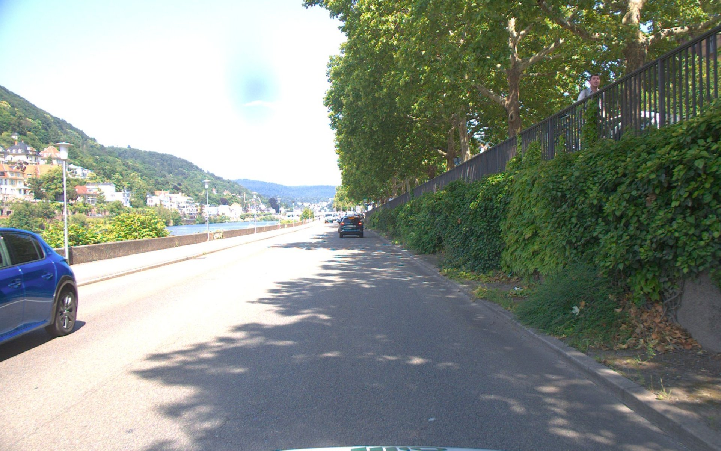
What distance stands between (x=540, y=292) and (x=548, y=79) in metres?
21.7

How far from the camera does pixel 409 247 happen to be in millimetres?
23985

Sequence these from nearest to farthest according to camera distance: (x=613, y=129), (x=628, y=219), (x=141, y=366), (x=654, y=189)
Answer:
1. (x=141, y=366)
2. (x=654, y=189)
3. (x=628, y=219)
4. (x=613, y=129)

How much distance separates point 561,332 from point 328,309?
363 centimetres

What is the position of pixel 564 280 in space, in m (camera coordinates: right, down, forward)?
(2.42, 0.68, 7.40)

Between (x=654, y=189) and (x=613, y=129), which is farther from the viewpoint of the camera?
(x=613, y=129)

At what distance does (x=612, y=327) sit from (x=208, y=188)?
3739 cm

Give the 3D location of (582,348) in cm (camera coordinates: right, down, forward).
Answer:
(215, 120, 604)

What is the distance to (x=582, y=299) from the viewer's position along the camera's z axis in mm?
7111

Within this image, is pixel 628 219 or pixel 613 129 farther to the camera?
pixel 613 129

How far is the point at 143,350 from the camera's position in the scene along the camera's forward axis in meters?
6.48

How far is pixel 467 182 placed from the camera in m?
16.2

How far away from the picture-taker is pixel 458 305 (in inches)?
375

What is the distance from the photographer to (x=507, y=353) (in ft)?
20.8

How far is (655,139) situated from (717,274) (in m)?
1.47

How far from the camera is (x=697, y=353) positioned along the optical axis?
5.59 m

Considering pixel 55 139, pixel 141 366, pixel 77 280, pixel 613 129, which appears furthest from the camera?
pixel 55 139

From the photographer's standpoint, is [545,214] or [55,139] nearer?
[545,214]

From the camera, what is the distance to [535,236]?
1123cm

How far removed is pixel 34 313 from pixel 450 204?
1105 cm

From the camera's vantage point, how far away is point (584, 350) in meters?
5.95

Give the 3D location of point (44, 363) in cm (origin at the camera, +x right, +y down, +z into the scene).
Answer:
(-327, 137, 616)

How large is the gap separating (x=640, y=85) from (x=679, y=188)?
2.47 m
